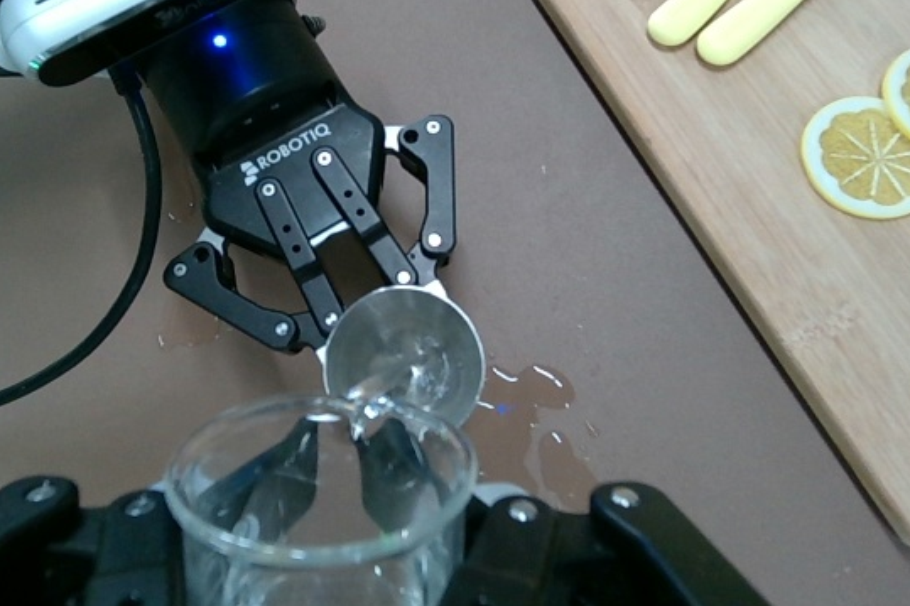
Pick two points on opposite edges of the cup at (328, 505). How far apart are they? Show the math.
True size ≈ 4.7 cm
Endpoints: (169, 505), (465, 505)
Size in pixels = 465 − 169 = 296 px
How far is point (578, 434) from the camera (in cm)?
30.7
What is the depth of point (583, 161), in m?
0.34
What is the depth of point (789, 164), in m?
0.30
